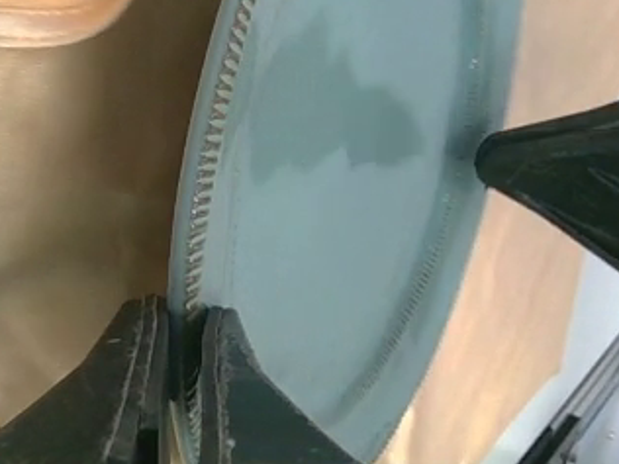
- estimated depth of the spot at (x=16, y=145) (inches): 5.9
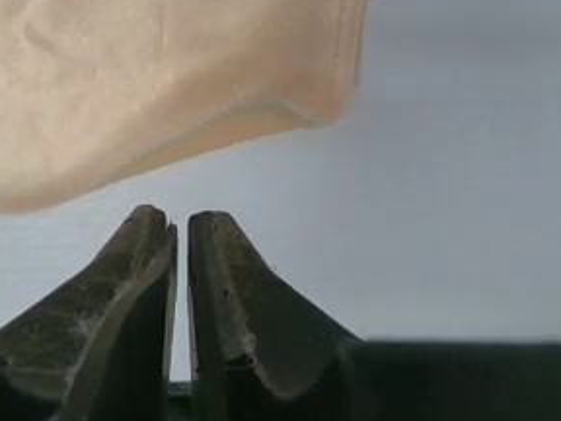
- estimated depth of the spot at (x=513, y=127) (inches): 10.4
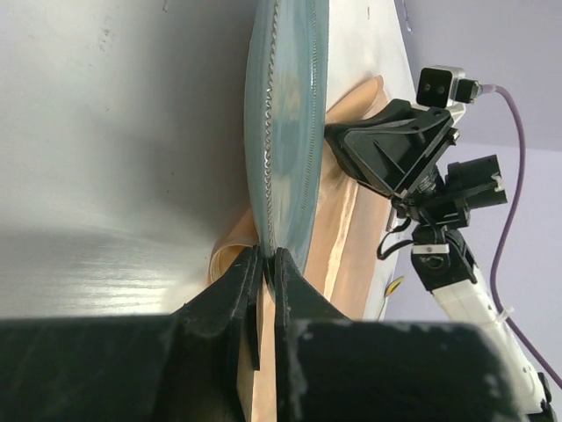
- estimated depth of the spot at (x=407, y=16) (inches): 20.3
